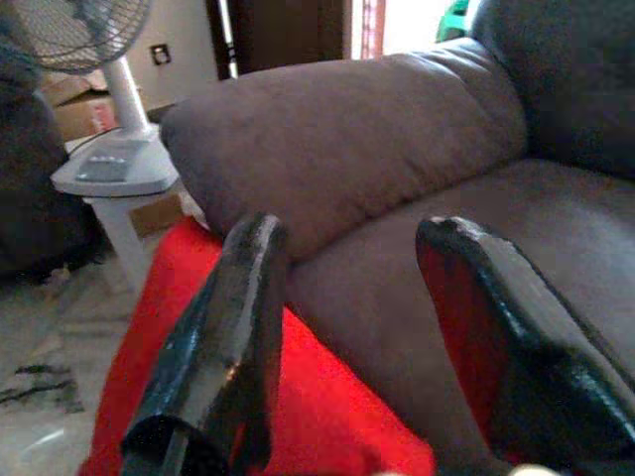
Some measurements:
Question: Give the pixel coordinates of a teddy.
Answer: I can't see the teddy here.

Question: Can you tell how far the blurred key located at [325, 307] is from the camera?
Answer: There isn't a blurred key in this view.

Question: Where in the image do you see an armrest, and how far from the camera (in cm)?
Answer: [336, 129], 47.5 cm

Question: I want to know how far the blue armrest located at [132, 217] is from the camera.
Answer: There isn't a blue armrest in this view.

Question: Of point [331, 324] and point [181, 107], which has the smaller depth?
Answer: Comparing point [331, 324] and point [181, 107], the smaller distance from the camera belongs to point [331, 324].

